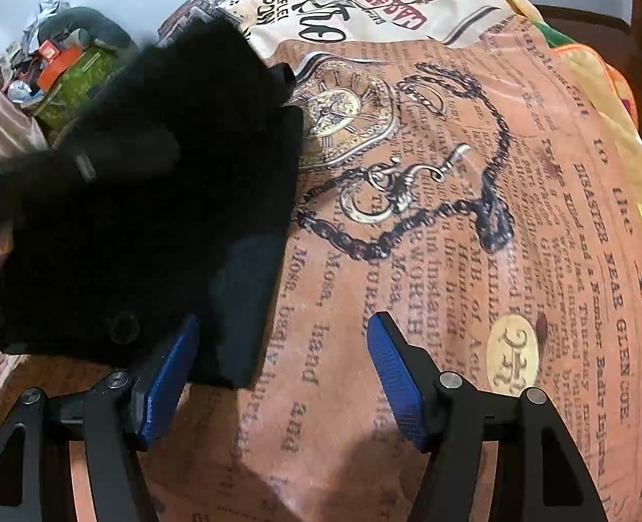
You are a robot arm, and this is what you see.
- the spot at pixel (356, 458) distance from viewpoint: 3.7 inches
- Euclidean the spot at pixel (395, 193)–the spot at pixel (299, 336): 3.6 inches
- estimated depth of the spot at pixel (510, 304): 5.1 inches
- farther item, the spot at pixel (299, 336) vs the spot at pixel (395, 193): the spot at pixel (395, 193)
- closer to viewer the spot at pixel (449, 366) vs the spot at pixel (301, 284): the spot at pixel (449, 366)
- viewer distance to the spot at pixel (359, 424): 4.0 inches
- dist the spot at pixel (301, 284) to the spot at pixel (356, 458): 3.1 inches
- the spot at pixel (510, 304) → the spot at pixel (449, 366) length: 1.8 inches
